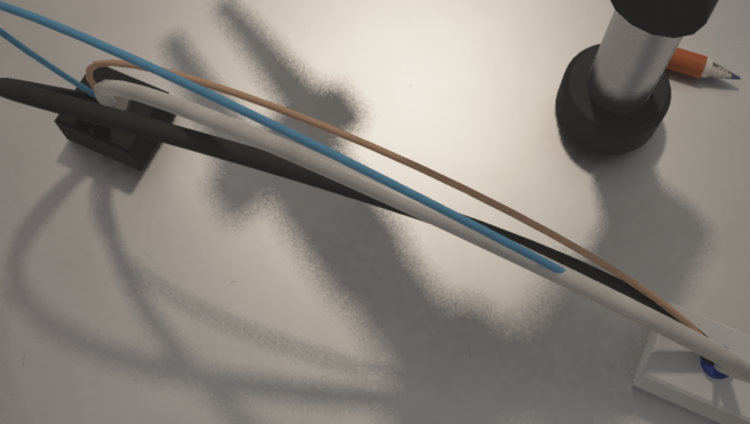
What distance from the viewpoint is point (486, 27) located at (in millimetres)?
670

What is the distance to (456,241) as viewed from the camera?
607mm

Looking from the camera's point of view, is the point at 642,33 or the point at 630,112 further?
the point at 630,112

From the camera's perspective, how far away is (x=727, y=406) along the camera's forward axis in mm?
534

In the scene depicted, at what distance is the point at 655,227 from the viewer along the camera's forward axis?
610 mm

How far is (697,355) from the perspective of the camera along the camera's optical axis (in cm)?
54.6

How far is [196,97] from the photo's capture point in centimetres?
65.0

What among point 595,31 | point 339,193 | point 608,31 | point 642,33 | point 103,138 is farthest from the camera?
point 595,31

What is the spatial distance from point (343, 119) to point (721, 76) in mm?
273

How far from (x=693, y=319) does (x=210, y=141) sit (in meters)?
0.314

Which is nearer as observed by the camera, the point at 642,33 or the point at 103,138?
the point at 642,33

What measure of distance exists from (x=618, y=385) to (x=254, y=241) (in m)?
0.257

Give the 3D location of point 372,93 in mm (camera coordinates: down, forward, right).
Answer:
(-86, 650, -2)

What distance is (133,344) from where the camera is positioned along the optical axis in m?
0.582

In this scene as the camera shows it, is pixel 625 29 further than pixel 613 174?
No

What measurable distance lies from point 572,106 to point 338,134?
200 mm

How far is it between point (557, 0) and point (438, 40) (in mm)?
98

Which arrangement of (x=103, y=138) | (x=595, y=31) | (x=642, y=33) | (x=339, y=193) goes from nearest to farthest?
(x=339, y=193)
(x=642, y=33)
(x=103, y=138)
(x=595, y=31)

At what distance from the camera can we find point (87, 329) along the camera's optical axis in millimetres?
586

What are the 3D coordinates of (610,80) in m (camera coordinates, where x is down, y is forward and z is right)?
(-0.084, 0.573, 0.151)

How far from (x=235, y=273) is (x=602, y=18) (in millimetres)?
332

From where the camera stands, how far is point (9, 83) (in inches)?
19.66

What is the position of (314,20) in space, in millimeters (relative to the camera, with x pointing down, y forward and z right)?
(-144, 674, -46)
